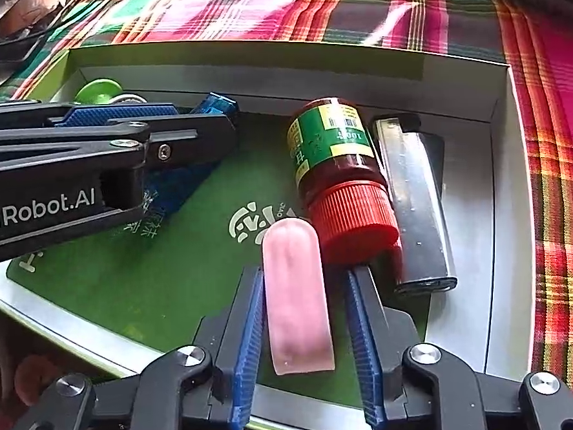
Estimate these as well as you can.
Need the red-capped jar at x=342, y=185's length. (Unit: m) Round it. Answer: 0.06 m
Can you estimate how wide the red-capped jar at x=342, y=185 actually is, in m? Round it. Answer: 0.03 m
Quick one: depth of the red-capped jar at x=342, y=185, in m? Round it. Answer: 0.13 m
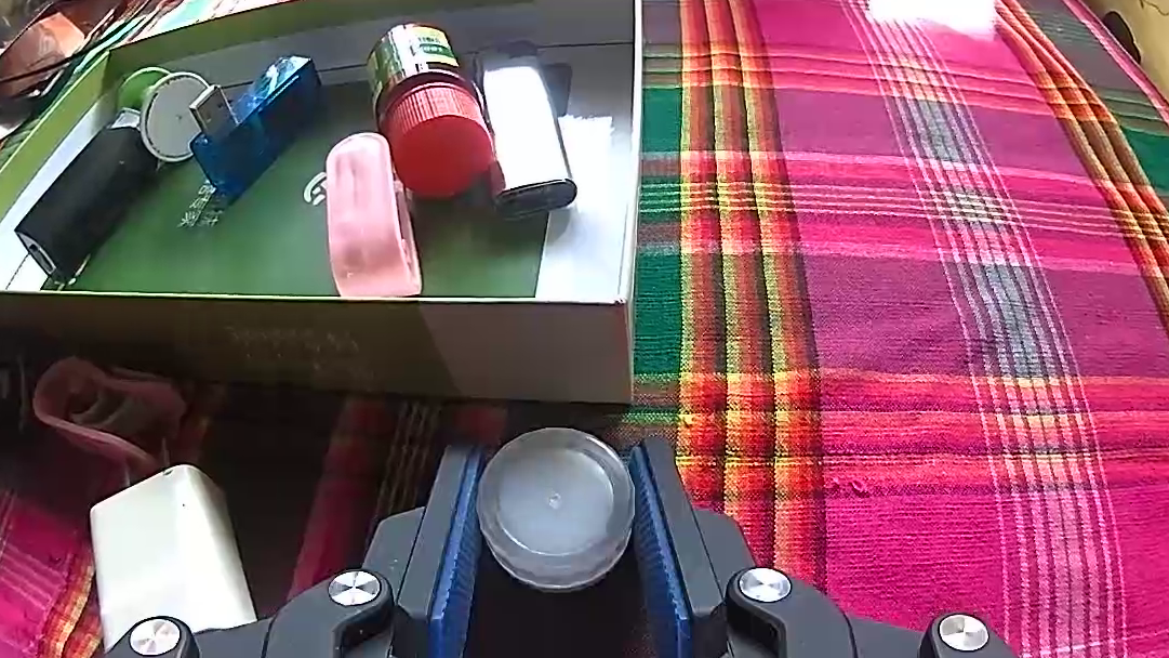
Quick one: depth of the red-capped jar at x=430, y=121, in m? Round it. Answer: 0.17 m
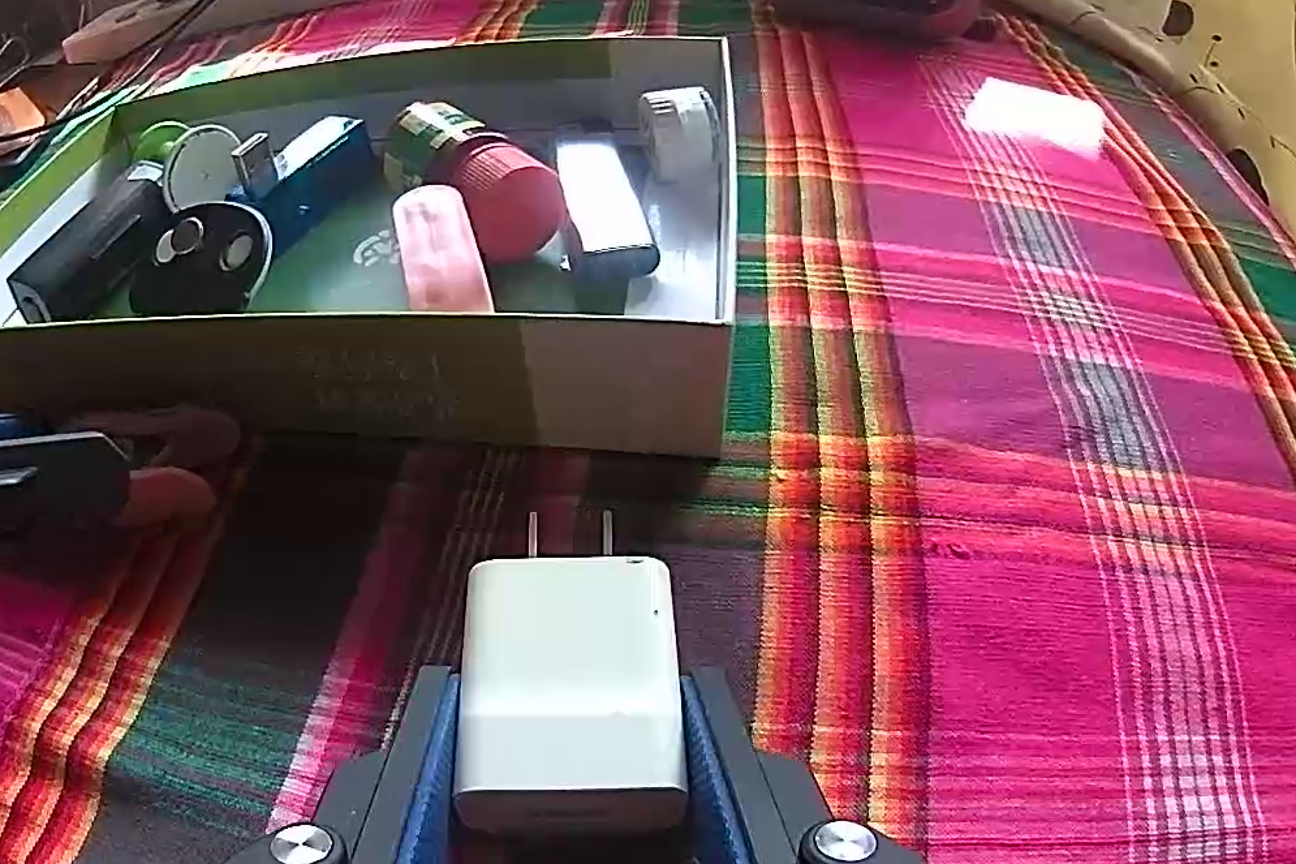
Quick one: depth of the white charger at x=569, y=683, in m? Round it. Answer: 0.11 m
